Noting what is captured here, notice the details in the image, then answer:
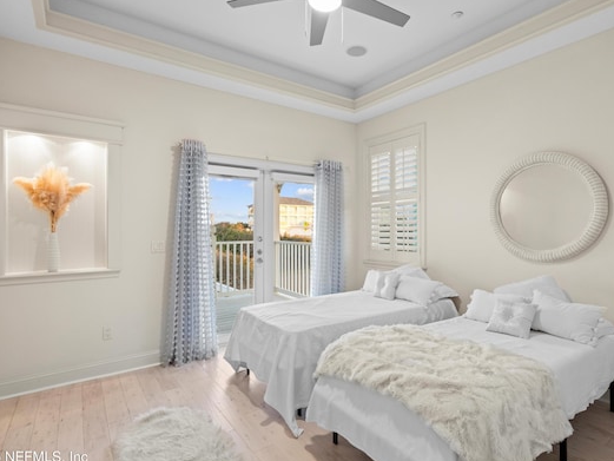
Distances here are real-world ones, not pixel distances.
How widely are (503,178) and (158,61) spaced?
11.1ft

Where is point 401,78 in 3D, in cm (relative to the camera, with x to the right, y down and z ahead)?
(107, -170, 400)

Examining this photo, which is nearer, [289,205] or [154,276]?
[154,276]

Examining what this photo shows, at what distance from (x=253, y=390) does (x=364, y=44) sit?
11.2ft

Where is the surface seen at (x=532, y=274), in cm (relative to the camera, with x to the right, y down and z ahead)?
(205, 40, 317)

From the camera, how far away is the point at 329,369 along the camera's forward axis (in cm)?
220

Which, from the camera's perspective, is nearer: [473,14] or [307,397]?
[307,397]

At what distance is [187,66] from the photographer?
3518 mm

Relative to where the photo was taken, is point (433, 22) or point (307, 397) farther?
point (433, 22)

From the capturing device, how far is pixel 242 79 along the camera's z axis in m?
3.82

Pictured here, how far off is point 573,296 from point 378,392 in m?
2.14

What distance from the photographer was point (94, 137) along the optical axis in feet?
11.3

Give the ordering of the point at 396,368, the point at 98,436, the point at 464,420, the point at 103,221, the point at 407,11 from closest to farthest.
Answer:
the point at 464,420, the point at 396,368, the point at 98,436, the point at 407,11, the point at 103,221

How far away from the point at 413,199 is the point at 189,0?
3001mm

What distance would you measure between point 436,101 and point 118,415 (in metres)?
4.20

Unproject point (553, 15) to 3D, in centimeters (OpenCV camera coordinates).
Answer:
(191, -166, 267)

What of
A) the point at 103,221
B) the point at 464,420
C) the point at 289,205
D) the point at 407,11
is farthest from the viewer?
the point at 289,205

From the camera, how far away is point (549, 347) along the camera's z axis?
2.29 m

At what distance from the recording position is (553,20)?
267 cm

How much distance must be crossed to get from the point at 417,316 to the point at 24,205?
3571 mm

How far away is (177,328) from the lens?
12.1ft

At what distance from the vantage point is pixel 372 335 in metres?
2.48

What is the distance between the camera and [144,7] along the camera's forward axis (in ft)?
10.4
